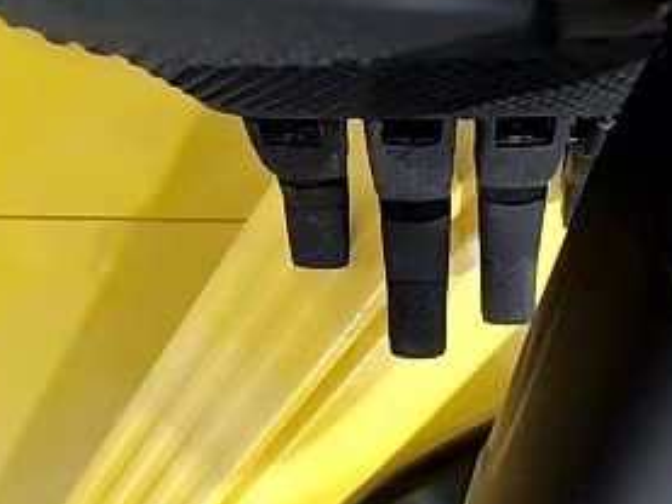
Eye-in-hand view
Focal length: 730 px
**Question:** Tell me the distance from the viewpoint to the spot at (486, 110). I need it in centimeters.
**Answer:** Somewhere near 8.3 cm.

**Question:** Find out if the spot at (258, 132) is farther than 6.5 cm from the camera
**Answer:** yes

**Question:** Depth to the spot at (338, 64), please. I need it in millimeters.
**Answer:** 75 mm from the camera.

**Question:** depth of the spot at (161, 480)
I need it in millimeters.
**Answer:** Close to 261 mm.

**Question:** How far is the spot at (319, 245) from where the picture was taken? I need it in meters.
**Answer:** It's about 0.163 m away.

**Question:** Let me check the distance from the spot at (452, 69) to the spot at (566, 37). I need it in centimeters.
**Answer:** Looks like 1.4 cm.

